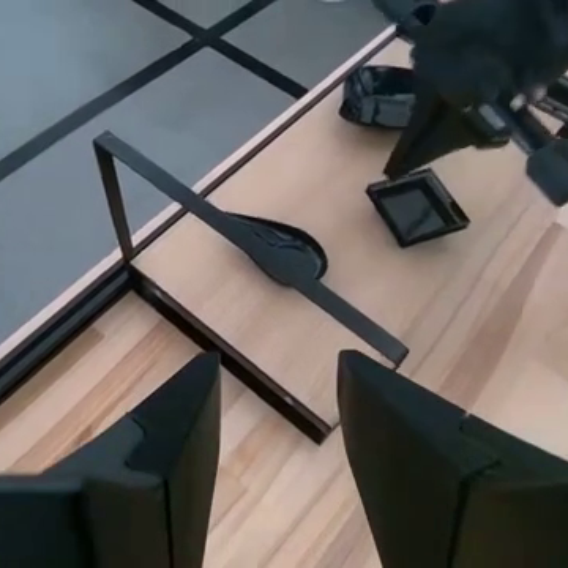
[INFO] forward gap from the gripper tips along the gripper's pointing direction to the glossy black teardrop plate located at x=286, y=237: 296 mm.
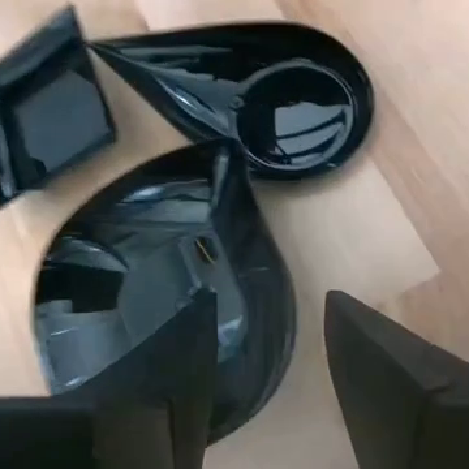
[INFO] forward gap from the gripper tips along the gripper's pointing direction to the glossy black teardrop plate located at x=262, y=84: 45 mm.
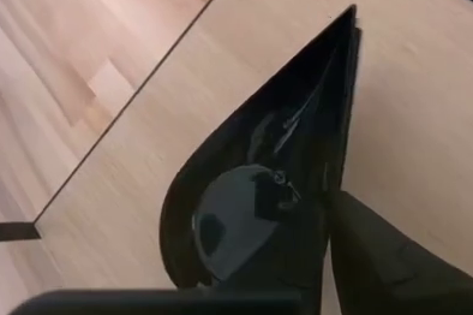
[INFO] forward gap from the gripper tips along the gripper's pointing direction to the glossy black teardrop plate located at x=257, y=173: 11 mm.
